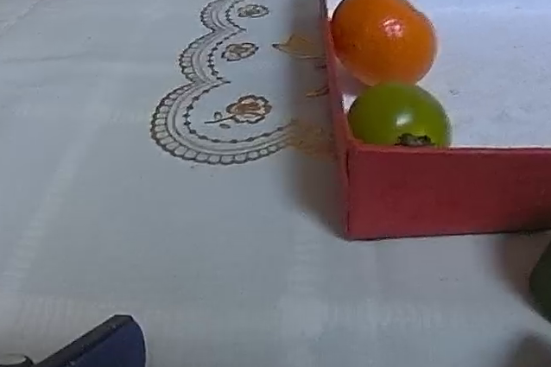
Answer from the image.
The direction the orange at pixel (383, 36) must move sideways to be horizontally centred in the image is left.
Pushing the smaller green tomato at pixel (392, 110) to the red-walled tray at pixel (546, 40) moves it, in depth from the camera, farther
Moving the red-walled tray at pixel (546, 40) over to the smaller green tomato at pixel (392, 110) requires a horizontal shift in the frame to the left.
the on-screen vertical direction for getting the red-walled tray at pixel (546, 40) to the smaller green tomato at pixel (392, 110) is down
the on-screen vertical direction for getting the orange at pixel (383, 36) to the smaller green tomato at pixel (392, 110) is down
